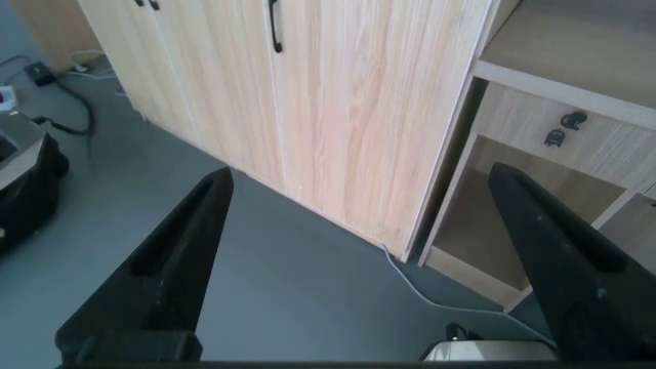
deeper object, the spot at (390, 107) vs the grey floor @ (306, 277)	the grey floor @ (306, 277)
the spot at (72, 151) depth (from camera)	136 cm
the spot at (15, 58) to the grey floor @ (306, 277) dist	187 cm
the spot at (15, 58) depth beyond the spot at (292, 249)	54 cm
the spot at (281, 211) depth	123 cm
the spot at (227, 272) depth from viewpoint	109 cm
